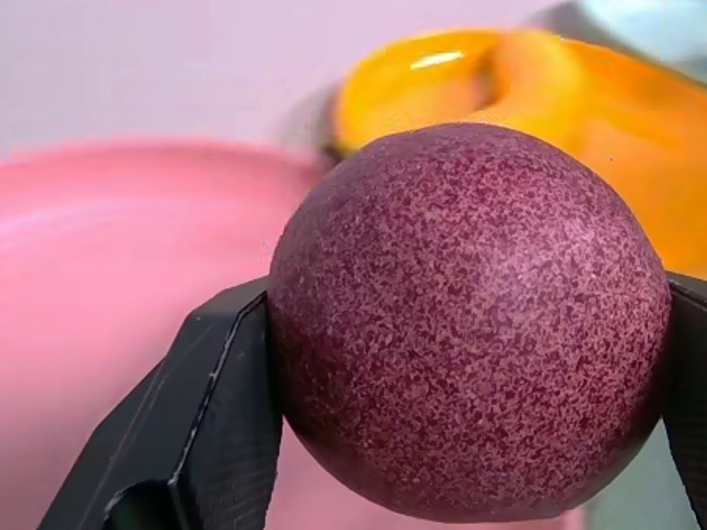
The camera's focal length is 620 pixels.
At what distance from the camera does the point at <436, 440> appear?
(a) 0.076 m (b) 0.166 m
-> (a) 0.076 m
distance camera the point at <656, 276>
(a) 0.085 m (b) 0.140 m
-> (a) 0.085 m
Could you estimate how far the point at <120, 357> is from the camera?
(a) 0.086 m (b) 0.350 m (c) 0.707 m (d) 0.174 m
-> (d) 0.174 m
